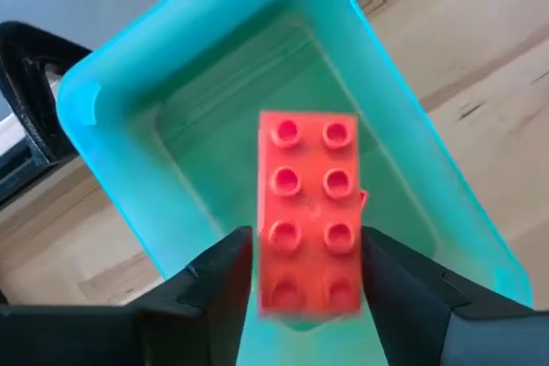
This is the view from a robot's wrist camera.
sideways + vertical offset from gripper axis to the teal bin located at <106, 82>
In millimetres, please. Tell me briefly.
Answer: Move 92 millimetres left and 49 millimetres up.
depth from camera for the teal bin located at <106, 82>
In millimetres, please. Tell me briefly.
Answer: Looks like 153 millimetres.
